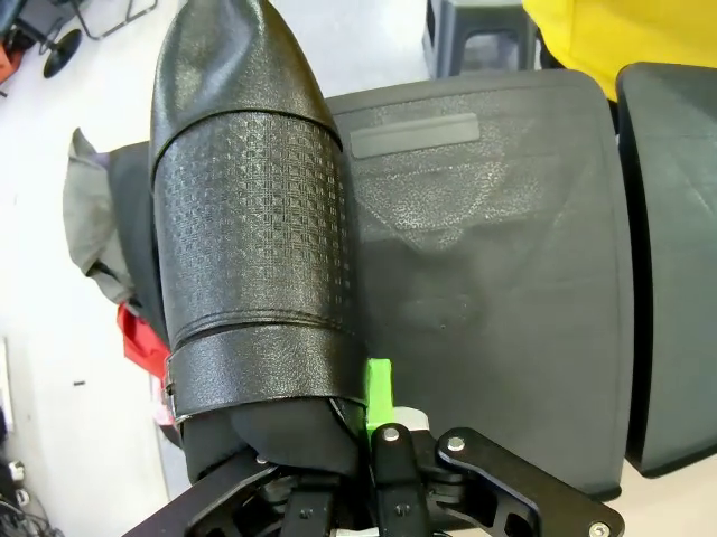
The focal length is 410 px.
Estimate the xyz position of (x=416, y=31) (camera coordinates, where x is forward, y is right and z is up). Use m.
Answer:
(1.295, 0.208, 0.891)

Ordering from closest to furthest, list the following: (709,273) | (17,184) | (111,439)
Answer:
(709,273) → (111,439) → (17,184)

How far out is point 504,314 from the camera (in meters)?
0.198

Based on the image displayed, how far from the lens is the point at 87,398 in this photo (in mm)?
1390

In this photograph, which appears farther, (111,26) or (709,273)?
(111,26)

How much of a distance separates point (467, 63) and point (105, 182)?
1021 millimetres

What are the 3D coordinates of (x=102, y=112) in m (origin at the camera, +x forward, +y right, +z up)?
(1.612, -1.267, 0.804)

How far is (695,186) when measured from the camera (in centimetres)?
17.2

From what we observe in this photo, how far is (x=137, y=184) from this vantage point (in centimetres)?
53.2

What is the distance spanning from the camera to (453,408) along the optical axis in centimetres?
20.9

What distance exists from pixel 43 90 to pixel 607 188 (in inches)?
113.25

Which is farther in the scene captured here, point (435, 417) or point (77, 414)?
point (77, 414)

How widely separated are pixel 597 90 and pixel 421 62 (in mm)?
1286

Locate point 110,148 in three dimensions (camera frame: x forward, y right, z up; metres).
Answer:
(1.563, -1.144, 0.585)

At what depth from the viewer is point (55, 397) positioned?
1434 mm

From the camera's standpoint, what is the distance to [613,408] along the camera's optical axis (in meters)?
0.192

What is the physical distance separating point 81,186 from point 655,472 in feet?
2.544

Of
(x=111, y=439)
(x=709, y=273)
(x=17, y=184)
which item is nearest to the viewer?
(x=709, y=273)

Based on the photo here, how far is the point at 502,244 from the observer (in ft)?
0.634

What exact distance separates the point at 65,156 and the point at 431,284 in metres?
2.183

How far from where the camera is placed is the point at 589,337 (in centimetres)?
19.0

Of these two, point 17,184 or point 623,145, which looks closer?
point 623,145

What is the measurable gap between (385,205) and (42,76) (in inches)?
115.31
